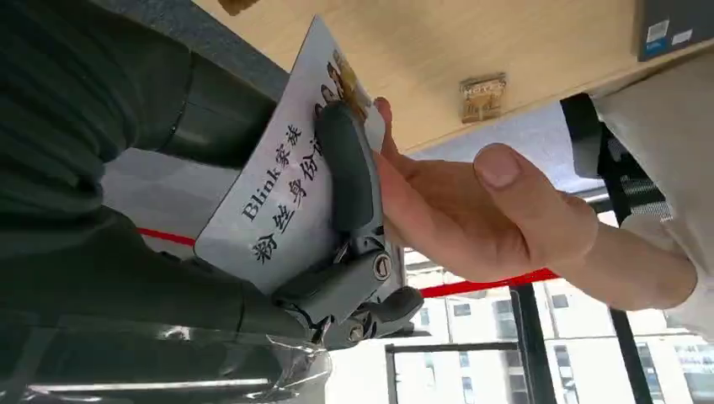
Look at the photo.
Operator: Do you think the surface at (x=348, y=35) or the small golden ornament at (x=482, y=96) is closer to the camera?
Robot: surface at (x=348, y=35)
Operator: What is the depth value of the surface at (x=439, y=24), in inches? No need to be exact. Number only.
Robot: 14
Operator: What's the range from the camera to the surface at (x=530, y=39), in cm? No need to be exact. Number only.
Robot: 39
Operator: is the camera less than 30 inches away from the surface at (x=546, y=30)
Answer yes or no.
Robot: Yes
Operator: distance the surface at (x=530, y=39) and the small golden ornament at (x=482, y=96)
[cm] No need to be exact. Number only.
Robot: 9
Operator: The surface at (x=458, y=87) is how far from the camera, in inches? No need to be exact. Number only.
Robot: 18
